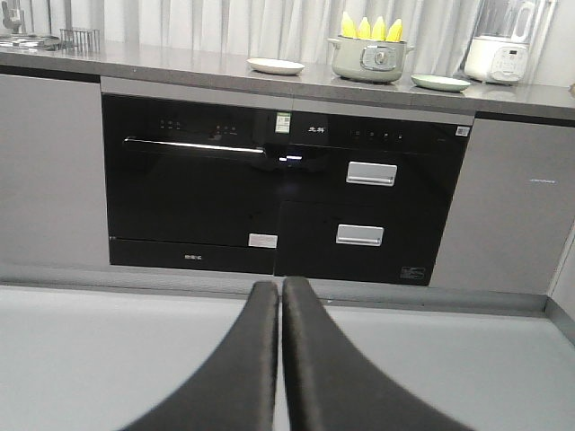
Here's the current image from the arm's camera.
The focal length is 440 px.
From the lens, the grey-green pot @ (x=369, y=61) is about 1.43 metres away.
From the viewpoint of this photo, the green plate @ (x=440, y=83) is 1.44 metres away.
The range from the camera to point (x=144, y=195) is 1.49 metres.
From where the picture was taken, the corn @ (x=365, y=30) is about 1.58 metres away.
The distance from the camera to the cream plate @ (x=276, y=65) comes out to 1.56 metres.
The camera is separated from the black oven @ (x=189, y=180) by 1.48 metres.
